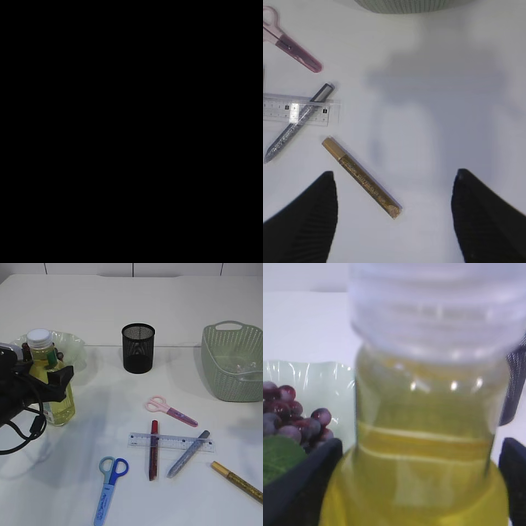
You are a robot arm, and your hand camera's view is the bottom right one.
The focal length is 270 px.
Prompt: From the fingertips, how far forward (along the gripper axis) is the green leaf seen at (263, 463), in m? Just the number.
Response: 0.048

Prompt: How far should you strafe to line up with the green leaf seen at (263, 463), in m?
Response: 0.102 left

